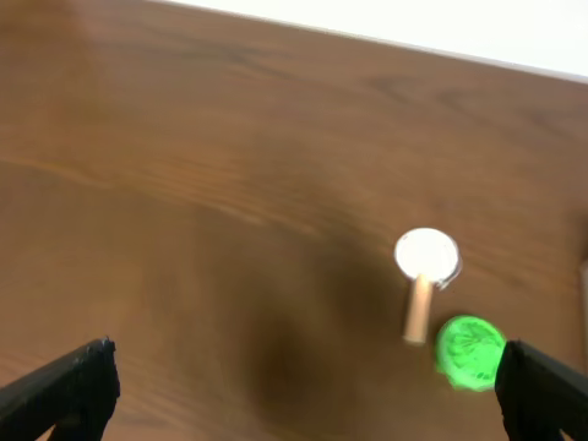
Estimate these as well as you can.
[request] Which side of the gripper, right or left, faces toward the wooden handle in the camera image?
[A] left
[B] right
[reply] [B]
[request] To move the wooden handle off the picture by the shortest route, should it be slid left or right?
[A] right
[B] left
[reply] [A]
[request] If this photo were flipped vertically, which side would the round green ridged toy be on, right or left?
[A] left
[B] right
[reply] [B]
[request] Which side of the image, right or left, is farther from the round green ridged toy?
[A] right
[B] left
[reply] [B]
